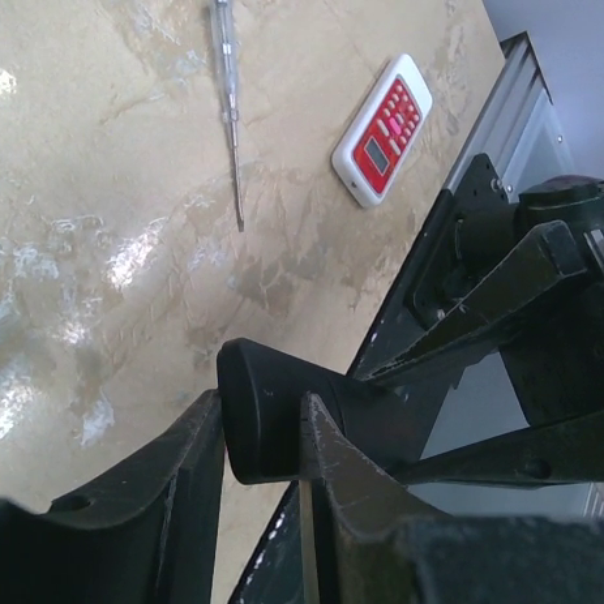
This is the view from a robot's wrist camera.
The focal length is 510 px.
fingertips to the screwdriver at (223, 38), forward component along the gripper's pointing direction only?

Approx. 251 mm.

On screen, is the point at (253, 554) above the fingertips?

No.

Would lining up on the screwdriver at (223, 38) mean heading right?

No.

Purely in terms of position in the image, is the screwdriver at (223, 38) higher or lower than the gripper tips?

Higher.

